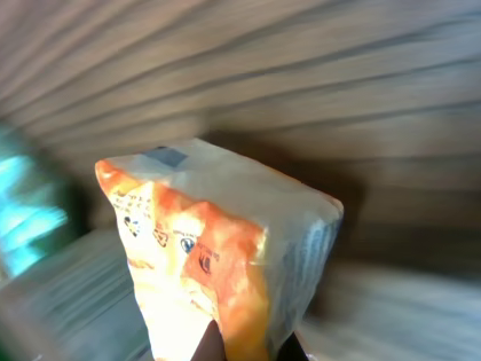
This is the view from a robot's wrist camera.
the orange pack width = 0.048 meters
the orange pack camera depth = 0.068 meters
